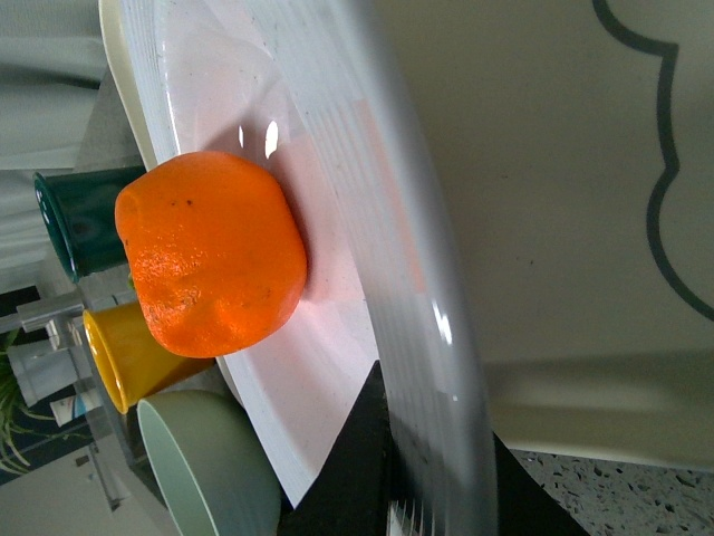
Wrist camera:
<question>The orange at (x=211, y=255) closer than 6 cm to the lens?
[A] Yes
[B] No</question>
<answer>B</answer>
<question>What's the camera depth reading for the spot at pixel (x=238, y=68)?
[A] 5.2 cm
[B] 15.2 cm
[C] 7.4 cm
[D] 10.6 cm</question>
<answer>B</answer>
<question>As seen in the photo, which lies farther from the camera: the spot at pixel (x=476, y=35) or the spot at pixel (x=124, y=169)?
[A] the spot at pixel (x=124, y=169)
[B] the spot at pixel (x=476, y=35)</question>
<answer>A</answer>
